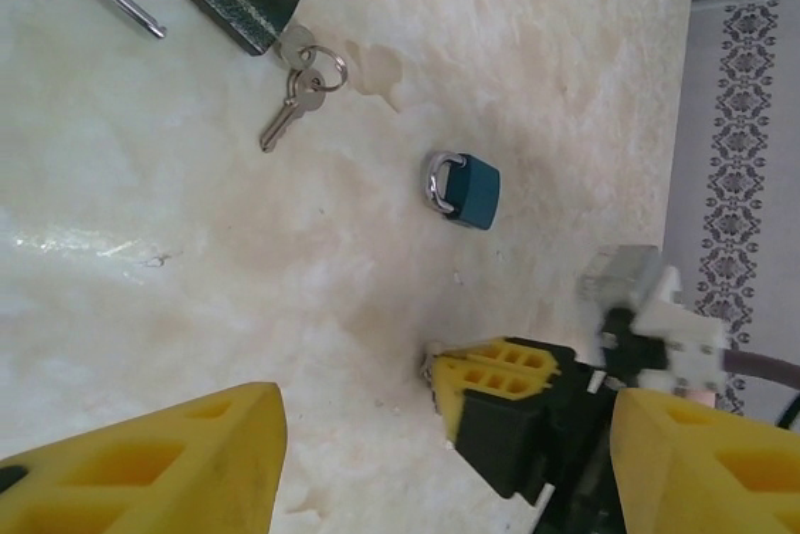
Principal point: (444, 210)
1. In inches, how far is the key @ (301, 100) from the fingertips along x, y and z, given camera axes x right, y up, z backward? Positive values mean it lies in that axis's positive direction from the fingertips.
(-2.3, 3.1, -5.0)
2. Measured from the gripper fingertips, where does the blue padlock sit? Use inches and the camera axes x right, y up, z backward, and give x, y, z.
(0.5, 1.5, -8.2)
